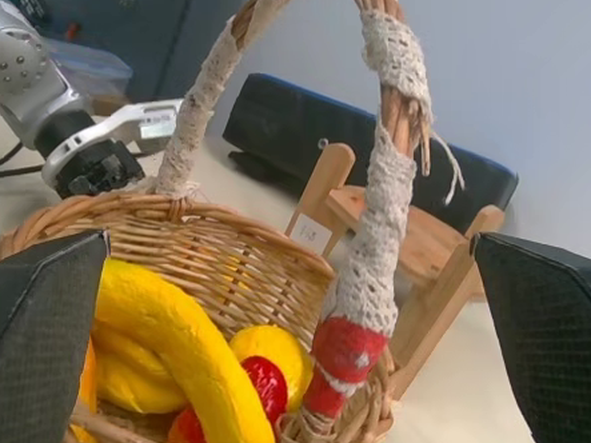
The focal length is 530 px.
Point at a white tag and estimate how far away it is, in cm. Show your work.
Position in the image: (308, 232)
Edge pixels: (294, 225), (327, 243)
Size in the image = √((327 − 294)² + (243 − 225)²) = 38 px
Real size ≈ 3.8 cm
Distance from the camera = focal length × real size ÷ size in the image = 530 × 3.8 ÷ 38 = 53.0 cm
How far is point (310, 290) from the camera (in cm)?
33.2
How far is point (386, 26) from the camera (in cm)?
17.1
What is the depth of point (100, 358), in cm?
27.5
